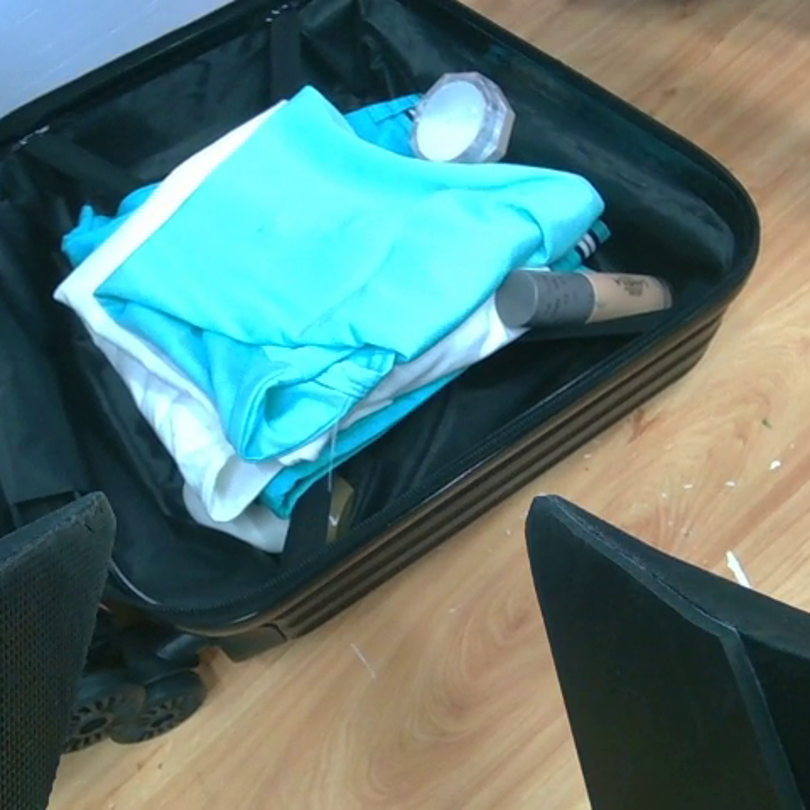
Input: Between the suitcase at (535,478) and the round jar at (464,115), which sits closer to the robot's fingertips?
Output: the suitcase
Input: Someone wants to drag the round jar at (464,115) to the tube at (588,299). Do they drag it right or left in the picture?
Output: right
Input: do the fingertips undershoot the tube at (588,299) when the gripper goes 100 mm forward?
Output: yes
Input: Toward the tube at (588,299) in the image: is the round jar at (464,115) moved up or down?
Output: down
